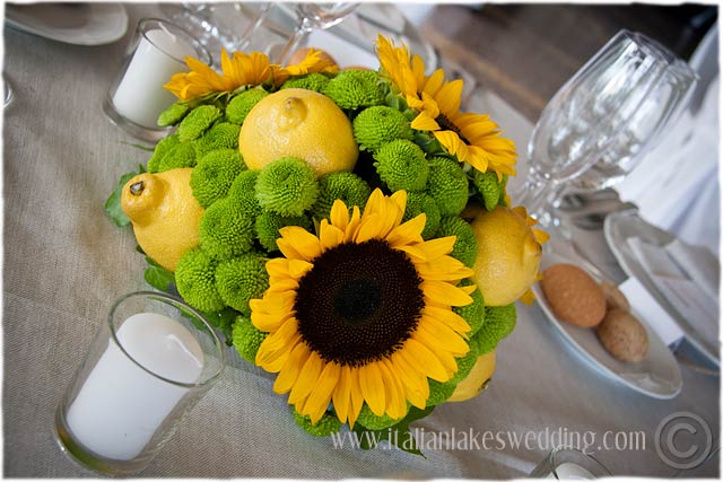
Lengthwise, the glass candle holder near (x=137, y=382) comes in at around 4 in.
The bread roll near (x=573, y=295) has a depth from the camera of 27 in.
